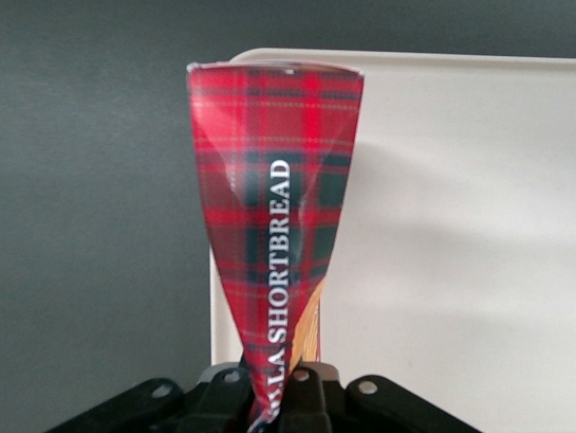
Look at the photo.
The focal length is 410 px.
Is the spot at pixel (484, 202) less than 20 centimeters away from where the picture was taken?
no
What is the depth value of the red cookie box near (276, 228)?
9.7 centimeters
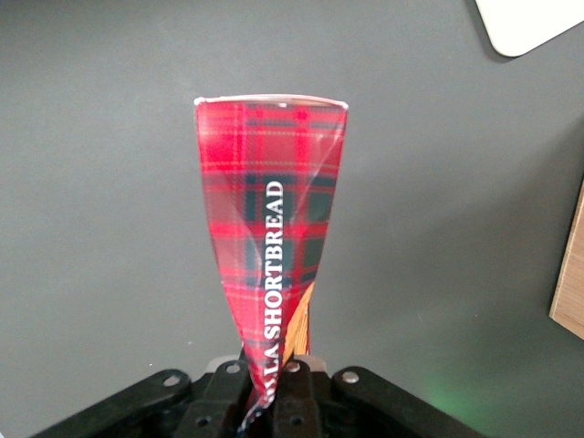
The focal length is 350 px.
Is the tray near (529, 23) less than 20 centimeters away from where the picture was taken?
no
What is the depth value of the box near (269, 238)?
9.2 centimeters
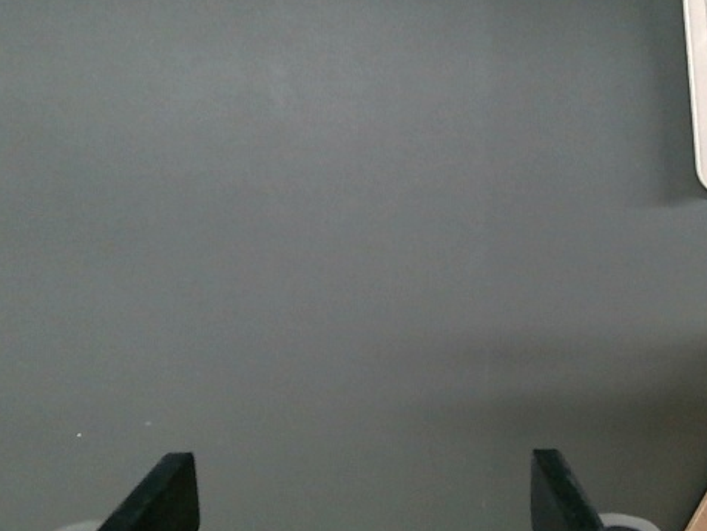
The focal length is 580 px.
Is the tray near (697, 59) less than 80 centimeters away from where the picture was taken?
yes
What is the depth value of the spot at pixel (163, 187)?
62.8 centimeters
